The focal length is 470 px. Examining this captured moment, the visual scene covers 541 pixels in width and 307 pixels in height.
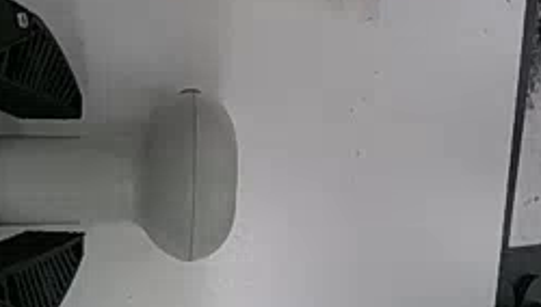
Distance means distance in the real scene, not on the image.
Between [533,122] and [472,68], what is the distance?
2057 mm

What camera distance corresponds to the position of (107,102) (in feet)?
0.691

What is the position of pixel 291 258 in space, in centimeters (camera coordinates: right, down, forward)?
(1.2, 6.5, 29.0)

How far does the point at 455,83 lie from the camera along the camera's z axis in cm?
38.7

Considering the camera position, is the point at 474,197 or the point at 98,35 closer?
the point at 98,35

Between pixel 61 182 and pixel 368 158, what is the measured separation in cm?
22.3

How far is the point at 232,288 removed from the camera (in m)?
0.263

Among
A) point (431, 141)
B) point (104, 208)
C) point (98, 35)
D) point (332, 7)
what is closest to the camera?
point (104, 208)

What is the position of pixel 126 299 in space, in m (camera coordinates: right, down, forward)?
(-0.071, 0.072, 0.224)

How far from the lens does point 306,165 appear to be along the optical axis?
292 millimetres

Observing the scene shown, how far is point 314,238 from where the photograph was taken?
30.1 cm

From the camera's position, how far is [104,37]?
20.8 centimetres

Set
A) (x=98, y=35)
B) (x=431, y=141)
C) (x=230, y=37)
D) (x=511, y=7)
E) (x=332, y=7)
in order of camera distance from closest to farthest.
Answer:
(x=98, y=35), (x=230, y=37), (x=332, y=7), (x=431, y=141), (x=511, y=7)

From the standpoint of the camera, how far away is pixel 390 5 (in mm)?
331

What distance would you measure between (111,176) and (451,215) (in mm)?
317

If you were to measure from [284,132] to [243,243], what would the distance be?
0.225 ft

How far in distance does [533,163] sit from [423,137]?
2156 mm

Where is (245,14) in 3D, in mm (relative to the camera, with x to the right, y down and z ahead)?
(-14, -75, 255)

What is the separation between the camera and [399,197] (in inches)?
13.90

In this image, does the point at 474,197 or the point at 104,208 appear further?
the point at 474,197

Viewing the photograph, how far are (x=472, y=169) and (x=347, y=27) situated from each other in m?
0.191

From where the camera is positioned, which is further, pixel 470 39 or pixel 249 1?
pixel 470 39

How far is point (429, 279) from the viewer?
0.387 metres
